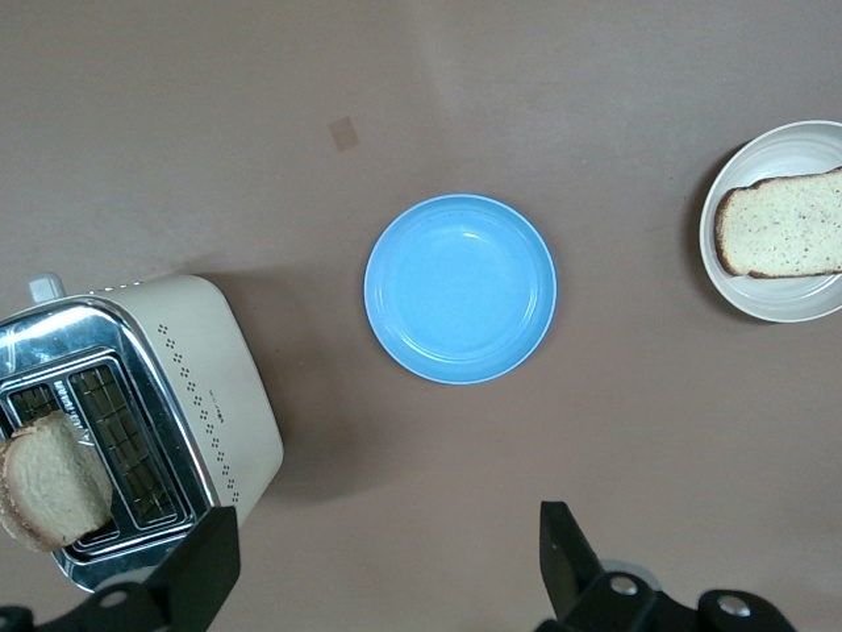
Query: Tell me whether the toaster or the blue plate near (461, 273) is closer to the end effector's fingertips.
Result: The toaster, it's closer.
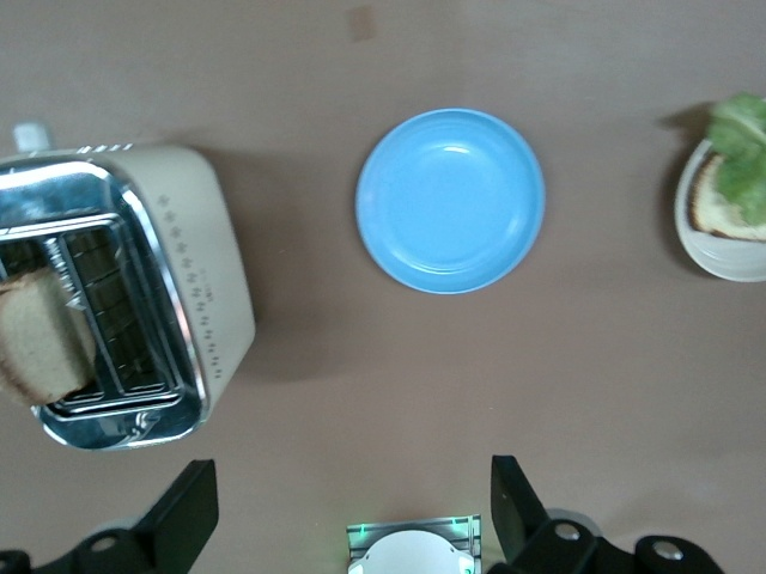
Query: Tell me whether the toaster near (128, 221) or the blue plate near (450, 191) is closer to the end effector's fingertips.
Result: The toaster, it's closer.
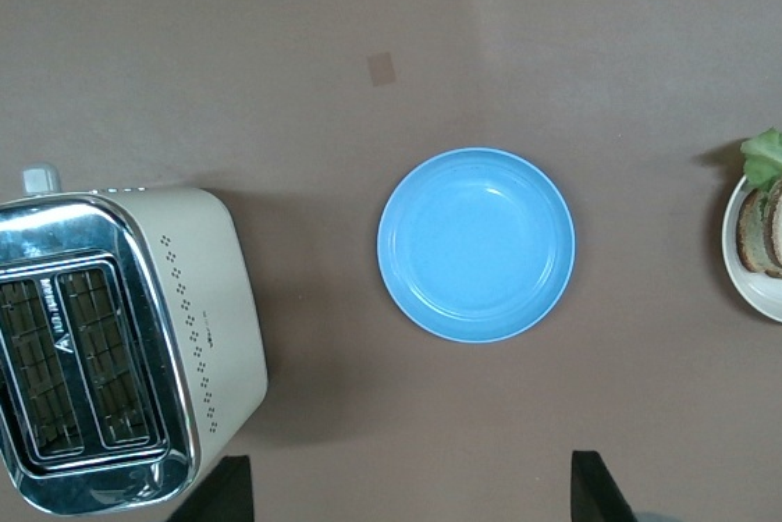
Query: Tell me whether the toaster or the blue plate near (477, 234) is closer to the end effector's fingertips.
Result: The toaster, it's closer.
